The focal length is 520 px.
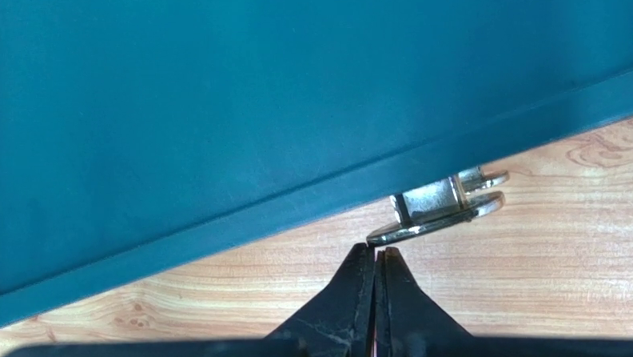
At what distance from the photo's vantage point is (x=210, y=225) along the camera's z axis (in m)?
0.12

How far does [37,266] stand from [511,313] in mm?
209

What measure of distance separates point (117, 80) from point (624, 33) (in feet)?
0.37

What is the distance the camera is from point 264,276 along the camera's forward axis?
30.5 centimetres

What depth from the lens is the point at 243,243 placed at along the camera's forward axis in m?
0.12

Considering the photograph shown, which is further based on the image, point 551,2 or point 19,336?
point 19,336

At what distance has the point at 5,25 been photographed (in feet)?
0.47

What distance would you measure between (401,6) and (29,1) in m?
0.10

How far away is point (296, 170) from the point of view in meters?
0.12

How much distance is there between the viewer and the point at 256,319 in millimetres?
310

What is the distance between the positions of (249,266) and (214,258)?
2.4 centimetres

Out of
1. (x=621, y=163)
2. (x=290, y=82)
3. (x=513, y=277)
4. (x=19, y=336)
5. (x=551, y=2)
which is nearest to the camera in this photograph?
(x=551, y=2)

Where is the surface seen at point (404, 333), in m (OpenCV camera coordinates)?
(0.014, 0.025, 0.081)

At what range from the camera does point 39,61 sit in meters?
0.14

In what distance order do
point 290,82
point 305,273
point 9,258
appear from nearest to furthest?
point 290,82 < point 9,258 < point 305,273

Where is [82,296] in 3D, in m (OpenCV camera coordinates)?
(-0.059, 0.030, 0.138)

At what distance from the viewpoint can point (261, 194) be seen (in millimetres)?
119

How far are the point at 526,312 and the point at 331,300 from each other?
187 mm

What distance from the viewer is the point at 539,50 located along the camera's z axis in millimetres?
92

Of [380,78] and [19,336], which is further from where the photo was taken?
[19,336]

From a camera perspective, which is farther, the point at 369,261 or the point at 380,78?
the point at 369,261

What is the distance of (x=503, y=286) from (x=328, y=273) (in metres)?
0.10

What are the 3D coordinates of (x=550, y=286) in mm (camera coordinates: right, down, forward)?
(117, 54, 244)
